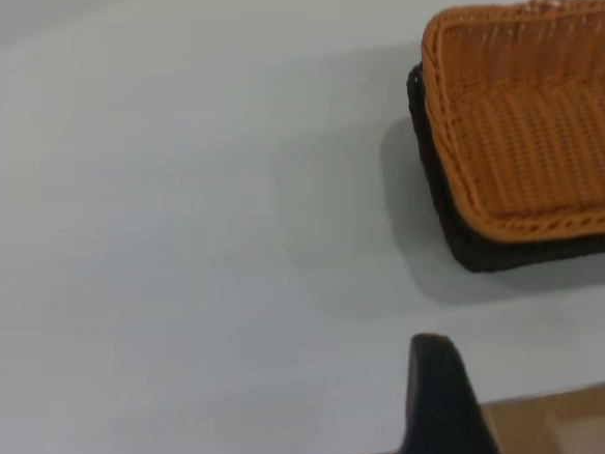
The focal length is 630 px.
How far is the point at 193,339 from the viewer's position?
1.819 feet

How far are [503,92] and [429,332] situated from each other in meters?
0.236

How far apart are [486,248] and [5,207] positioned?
44.2 centimetres

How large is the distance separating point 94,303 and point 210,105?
232 millimetres

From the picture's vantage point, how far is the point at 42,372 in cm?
54.5

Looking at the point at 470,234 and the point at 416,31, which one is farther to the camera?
the point at 416,31

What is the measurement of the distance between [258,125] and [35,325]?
0.920 ft

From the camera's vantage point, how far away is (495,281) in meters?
0.571

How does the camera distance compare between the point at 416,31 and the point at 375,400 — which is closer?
the point at 375,400

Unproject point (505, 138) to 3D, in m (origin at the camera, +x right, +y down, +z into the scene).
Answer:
(0.185, -0.081, 0.580)

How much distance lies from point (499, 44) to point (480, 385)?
295 mm

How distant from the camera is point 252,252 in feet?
1.932

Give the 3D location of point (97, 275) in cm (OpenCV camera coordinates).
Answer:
(-18.5, 4.4, 58.2)

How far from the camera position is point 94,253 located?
1.939 feet

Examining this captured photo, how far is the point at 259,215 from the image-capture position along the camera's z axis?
60.5cm

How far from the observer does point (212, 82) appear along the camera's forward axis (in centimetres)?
67.2

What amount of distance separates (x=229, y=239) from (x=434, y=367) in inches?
19.47

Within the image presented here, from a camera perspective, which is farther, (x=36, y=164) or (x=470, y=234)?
(x=36, y=164)

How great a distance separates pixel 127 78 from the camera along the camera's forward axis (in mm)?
676

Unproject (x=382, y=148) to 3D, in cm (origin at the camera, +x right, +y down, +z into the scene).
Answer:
(8.0, -7.8, 63.4)

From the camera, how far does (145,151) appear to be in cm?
63.7
